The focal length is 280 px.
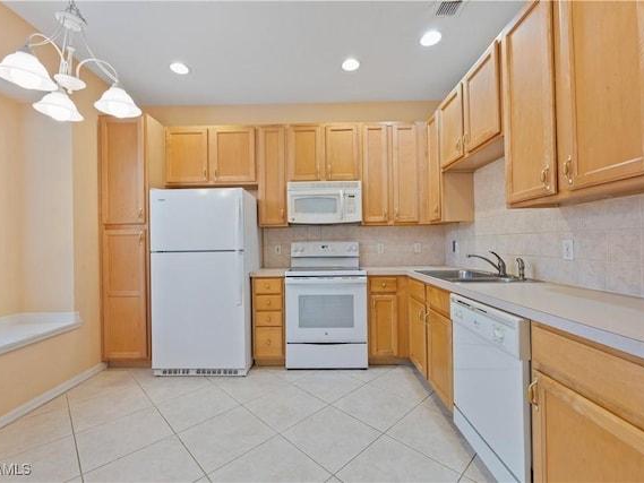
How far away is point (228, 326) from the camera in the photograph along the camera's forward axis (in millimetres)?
2408

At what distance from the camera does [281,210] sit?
289cm

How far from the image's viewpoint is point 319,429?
1.71 m

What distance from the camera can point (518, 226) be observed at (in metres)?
1.95

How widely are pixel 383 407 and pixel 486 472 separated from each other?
26.3 inches

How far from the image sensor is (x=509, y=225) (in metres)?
2.04

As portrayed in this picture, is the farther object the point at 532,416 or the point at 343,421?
the point at 343,421

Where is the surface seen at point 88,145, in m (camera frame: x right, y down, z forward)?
(-2.07, -0.86, 2.41)

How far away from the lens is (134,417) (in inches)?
71.6

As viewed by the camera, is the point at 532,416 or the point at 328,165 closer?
the point at 532,416

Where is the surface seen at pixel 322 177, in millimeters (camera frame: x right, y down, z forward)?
(-5, -671, 2889)

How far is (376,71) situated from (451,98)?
755 millimetres

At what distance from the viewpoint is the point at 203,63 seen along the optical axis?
239 cm

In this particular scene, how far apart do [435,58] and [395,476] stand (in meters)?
2.97

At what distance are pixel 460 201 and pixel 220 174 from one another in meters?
2.37

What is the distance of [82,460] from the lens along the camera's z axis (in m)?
1.45

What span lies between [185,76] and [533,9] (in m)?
2.63

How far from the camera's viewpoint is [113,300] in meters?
2.53

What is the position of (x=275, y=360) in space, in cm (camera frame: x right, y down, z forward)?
(-44, 111, 260)

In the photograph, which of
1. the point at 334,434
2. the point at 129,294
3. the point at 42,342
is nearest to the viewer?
the point at 334,434

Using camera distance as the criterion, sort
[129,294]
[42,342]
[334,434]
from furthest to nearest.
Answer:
[129,294] > [42,342] > [334,434]

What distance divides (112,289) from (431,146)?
10.8 feet

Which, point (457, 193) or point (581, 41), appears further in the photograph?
point (457, 193)
